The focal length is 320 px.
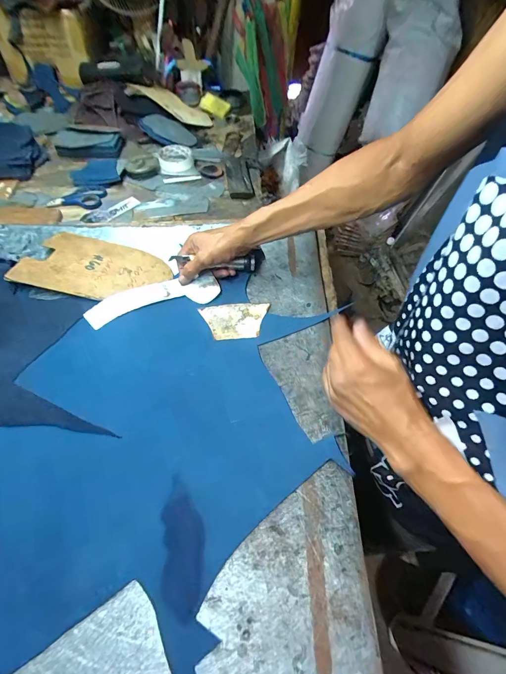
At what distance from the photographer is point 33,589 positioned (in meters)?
0.327

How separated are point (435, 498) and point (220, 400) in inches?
10.48

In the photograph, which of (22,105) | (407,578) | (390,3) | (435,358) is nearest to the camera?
(435,358)

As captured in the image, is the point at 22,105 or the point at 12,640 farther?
the point at 22,105

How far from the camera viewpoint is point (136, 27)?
100.5 centimetres

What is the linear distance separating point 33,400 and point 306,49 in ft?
7.988

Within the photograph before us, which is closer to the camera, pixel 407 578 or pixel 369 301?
pixel 407 578

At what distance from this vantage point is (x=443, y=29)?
4.618 feet

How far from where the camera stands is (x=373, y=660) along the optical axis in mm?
298

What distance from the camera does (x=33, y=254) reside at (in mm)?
583

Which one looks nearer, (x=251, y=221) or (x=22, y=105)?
(x=251, y=221)

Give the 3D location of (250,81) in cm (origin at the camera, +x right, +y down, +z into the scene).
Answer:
(-0.8, -79.1, 97.9)

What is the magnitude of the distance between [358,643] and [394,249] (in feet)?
5.670

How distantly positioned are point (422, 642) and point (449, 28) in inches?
91.30

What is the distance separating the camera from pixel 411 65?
1505 mm

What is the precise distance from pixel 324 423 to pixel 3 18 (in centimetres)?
125.4

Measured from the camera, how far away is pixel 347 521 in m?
0.358

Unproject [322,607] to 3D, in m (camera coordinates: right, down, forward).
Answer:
(0.070, 0.273, 0.318)

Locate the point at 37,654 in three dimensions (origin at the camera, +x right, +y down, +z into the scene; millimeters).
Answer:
(-204, 300, 299)

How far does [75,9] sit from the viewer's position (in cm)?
85.3

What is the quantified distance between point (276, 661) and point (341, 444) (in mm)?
219

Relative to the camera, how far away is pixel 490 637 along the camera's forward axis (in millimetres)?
731

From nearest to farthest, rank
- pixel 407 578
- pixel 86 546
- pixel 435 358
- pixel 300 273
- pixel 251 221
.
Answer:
1. pixel 435 358
2. pixel 86 546
3. pixel 251 221
4. pixel 300 273
5. pixel 407 578
